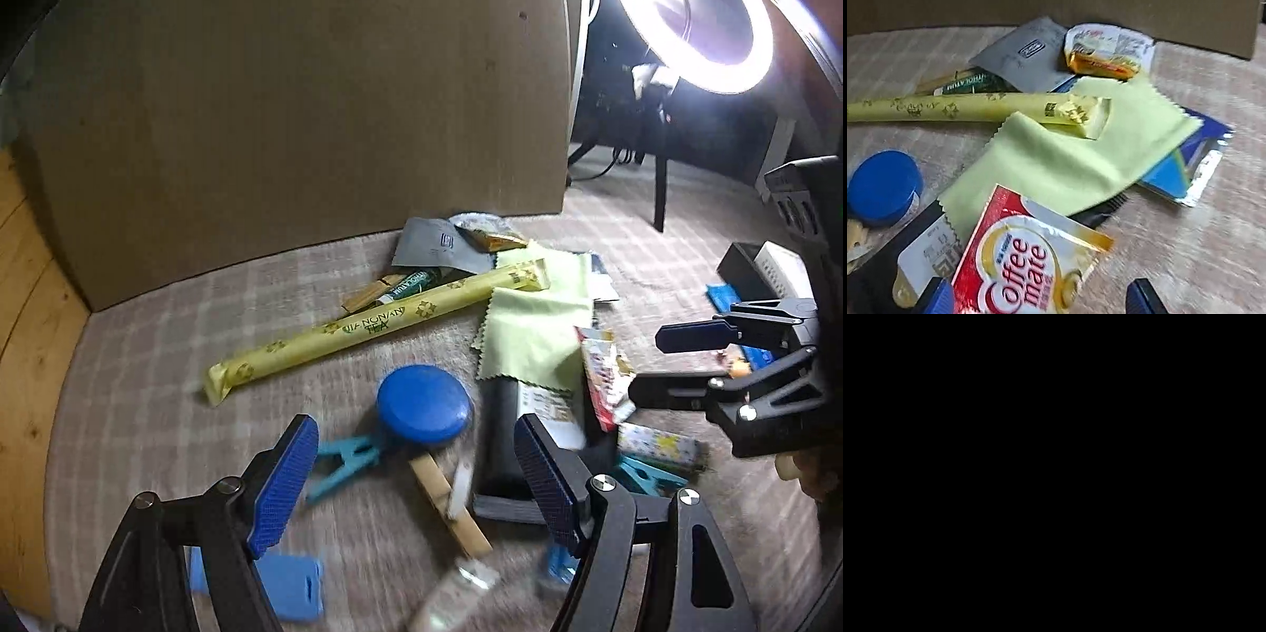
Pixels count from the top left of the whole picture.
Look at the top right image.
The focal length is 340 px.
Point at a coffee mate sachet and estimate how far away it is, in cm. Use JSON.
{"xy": [1033, 274], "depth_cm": 14.2}
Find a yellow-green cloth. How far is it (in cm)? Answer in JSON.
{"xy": [1082, 153], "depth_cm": 16.8}
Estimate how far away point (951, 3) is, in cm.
27.5
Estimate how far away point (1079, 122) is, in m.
0.18
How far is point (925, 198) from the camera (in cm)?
19.8
